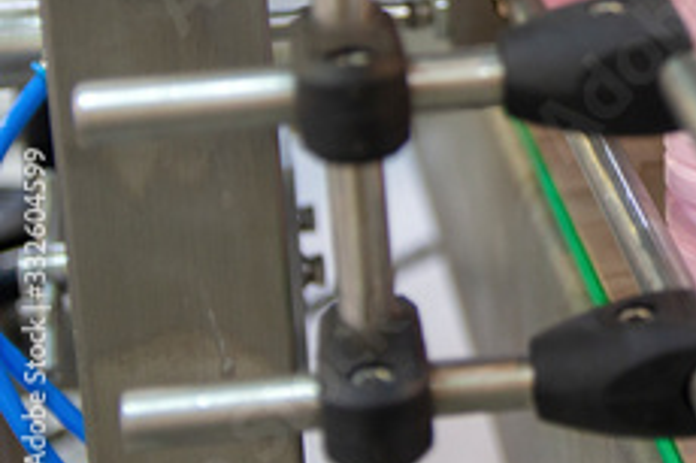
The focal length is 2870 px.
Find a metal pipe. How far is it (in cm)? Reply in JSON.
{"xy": [261, 98], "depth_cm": 58.1}
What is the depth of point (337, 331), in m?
0.615
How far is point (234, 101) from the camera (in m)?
0.579
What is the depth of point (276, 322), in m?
0.716
